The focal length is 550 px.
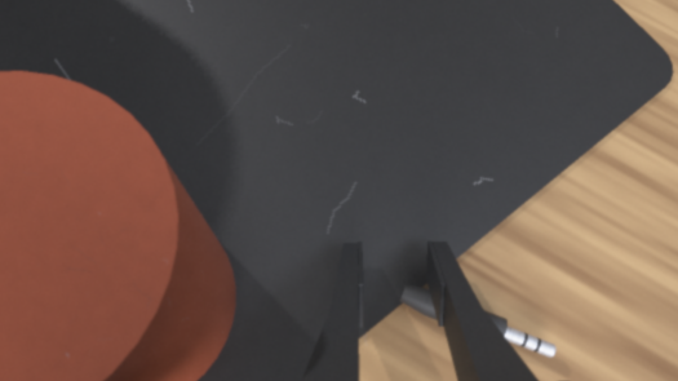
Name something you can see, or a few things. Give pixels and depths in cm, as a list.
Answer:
- plug [515,336]: 13.8 cm
- cylinder [71,255]: 7.6 cm

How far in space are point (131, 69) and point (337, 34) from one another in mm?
61

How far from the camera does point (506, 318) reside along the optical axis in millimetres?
146

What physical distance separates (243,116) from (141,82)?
0.102 ft

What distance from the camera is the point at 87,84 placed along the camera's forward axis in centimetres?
15.8

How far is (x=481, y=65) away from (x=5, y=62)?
0.138m

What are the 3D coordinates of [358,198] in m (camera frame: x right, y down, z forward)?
(0.005, 0.002, 0.153)

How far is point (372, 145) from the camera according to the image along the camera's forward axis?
0.518ft

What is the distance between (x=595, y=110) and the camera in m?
0.166

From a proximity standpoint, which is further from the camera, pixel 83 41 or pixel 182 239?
pixel 83 41

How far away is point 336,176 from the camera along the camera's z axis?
15.4cm

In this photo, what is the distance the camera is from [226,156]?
0.154 metres

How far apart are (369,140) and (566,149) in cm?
5.9

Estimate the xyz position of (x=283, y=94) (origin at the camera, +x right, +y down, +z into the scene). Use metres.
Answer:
(-0.016, -0.028, 0.161)

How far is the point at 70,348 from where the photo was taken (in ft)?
0.236

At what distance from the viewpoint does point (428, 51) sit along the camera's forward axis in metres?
0.169

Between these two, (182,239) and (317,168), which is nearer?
(182,239)
